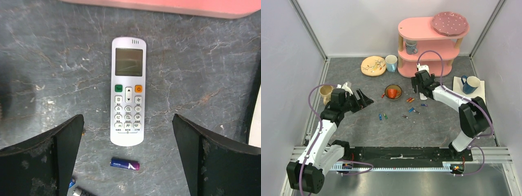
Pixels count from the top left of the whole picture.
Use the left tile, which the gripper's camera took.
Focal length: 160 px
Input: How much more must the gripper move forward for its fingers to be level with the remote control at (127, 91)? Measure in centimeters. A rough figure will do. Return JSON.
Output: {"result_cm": 6}
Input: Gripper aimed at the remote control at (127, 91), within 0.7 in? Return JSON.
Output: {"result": false}
